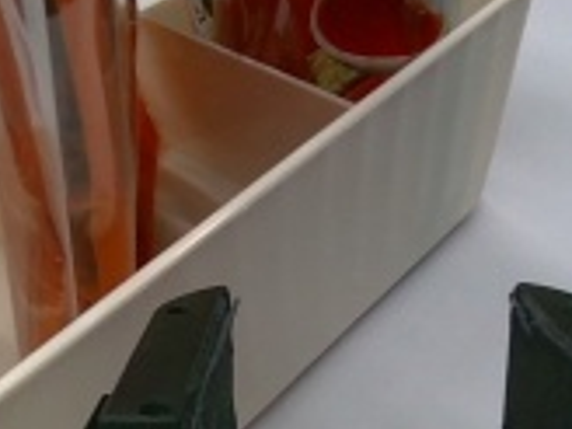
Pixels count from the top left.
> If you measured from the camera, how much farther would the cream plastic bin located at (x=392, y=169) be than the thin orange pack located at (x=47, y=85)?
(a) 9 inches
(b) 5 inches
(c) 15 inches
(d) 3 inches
(d) 3 inches
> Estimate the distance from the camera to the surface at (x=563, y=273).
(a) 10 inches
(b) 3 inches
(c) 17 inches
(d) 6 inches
(a) 10 inches
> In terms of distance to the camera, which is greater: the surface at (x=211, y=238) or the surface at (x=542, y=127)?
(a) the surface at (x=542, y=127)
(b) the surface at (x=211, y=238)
(a) the surface at (x=542, y=127)
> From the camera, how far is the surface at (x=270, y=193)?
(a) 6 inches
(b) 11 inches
(a) 6 inches
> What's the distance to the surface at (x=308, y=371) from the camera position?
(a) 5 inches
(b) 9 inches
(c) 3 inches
(b) 9 inches
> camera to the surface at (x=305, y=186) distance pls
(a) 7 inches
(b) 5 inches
(a) 7 inches
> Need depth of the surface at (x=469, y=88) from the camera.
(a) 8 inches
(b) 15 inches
(a) 8 inches
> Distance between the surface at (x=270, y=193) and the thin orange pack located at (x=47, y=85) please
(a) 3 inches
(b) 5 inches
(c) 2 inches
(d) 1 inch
(c) 2 inches
